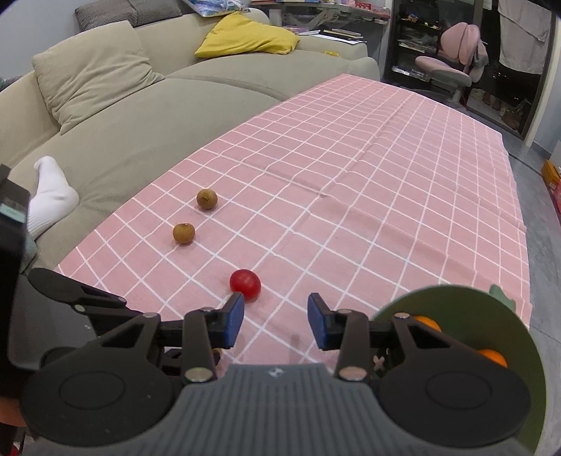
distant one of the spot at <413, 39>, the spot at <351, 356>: the spot at <413, 39>
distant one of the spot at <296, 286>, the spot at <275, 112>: the spot at <275, 112>
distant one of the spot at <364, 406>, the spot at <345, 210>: the spot at <345, 210>
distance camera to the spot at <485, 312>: 0.156 m
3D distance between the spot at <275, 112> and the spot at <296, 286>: 0.427 m
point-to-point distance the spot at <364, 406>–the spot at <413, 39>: 2.873 m
